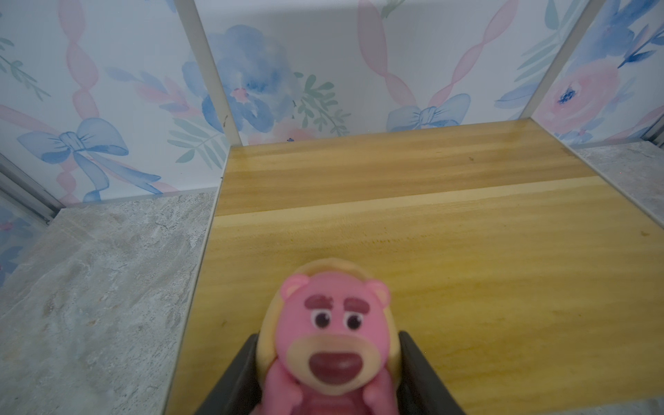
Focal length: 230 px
Q: Compute the lateral displacement of the blue bow seen at (406, 118) from the center of the fingertips. [centimetres]
A: 13.8 to the right
Q: Quick sanity check: is the pink bear toy closer than 4.6 centimeters to the end effector tips? Reply YES or NO.
A: YES
Q: What is the remaining forward travel for the fingers to reach the blue bow seen at (406, 118)? [centimetres] Number only.
A: 36.2
